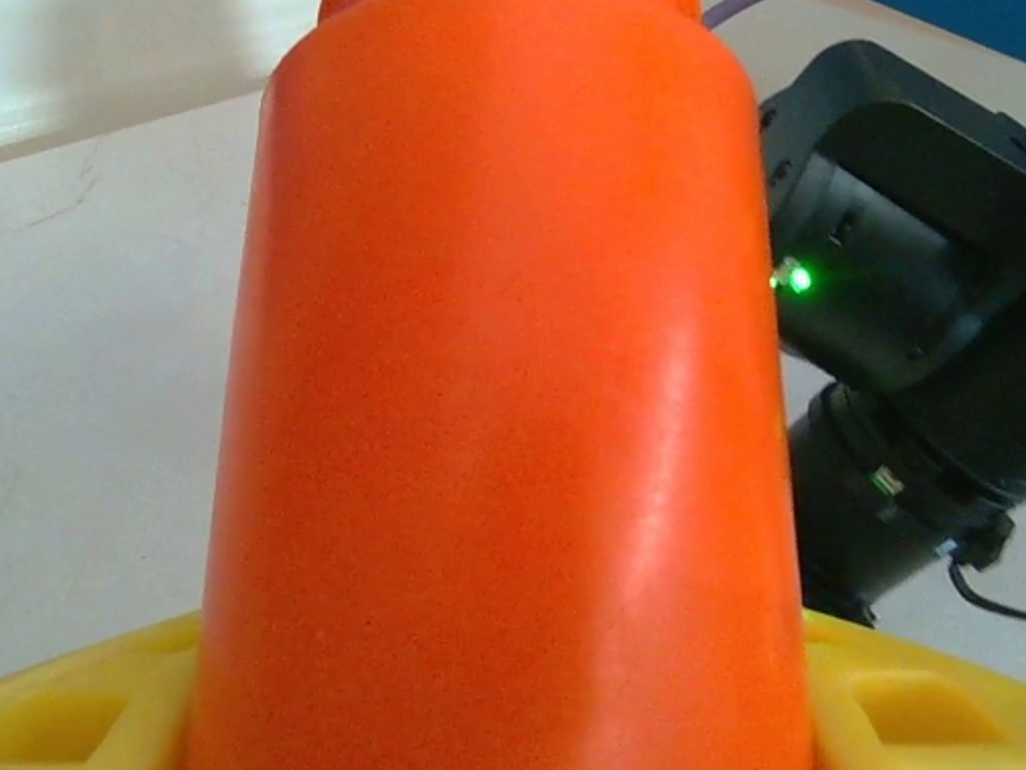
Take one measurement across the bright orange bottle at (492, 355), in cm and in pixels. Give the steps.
True size ≈ 4.8 cm
Opposite edges: (235, 355), (776, 355)
Size in the image = 776 − 235 = 541 px
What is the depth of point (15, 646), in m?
0.280
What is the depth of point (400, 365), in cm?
6.0
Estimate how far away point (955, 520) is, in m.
0.214
